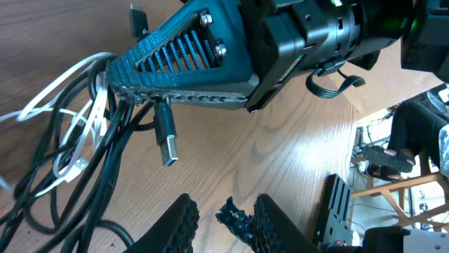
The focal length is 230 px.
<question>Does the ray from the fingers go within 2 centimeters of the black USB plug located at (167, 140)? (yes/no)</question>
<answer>No.</answer>
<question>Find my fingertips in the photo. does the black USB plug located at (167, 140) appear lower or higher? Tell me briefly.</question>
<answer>The black USB plug located at (167, 140) is higher in the photo.</answer>
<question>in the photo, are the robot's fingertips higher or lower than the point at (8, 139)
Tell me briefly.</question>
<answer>The robot's fingertips are lower in the photo.</answer>
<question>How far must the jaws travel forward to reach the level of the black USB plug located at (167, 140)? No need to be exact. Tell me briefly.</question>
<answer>About 3 centimeters, forward only.</answer>
